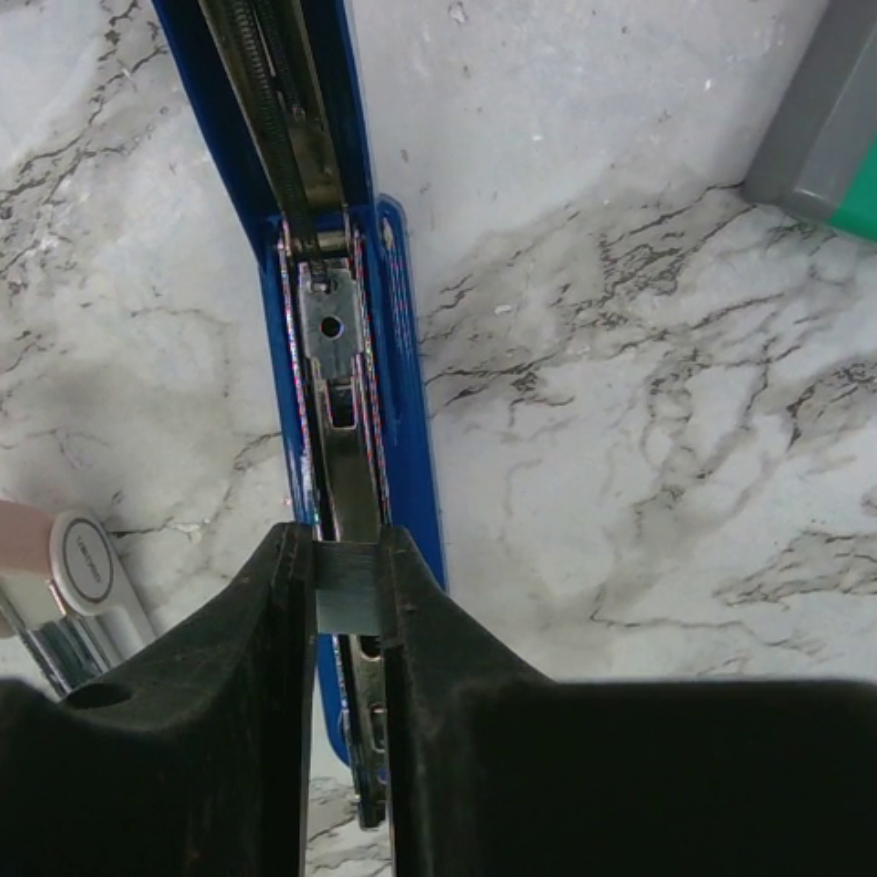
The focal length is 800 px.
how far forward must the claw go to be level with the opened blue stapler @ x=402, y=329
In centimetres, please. 4 cm
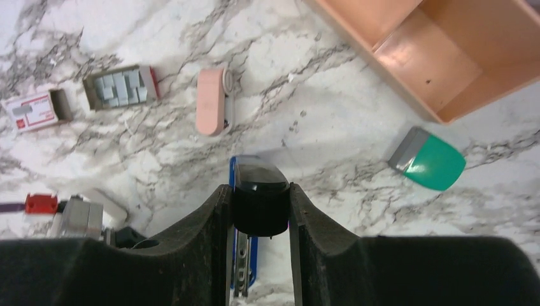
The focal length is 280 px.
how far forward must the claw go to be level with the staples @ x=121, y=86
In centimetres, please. 16 cm
